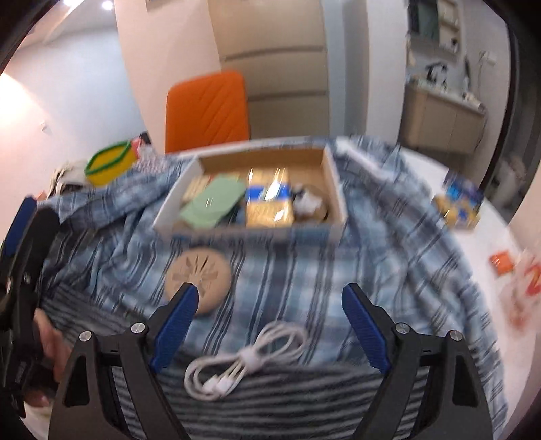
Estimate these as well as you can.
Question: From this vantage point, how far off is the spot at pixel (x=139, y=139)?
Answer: 2.21 m

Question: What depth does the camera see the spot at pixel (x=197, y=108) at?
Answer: 0.58 m

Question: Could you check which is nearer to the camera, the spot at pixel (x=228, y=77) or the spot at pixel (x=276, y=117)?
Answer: The spot at pixel (x=228, y=77)

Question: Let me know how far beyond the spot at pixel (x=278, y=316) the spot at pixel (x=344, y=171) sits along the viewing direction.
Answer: 0.14 m

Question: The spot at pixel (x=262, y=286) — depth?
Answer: 0.22 m

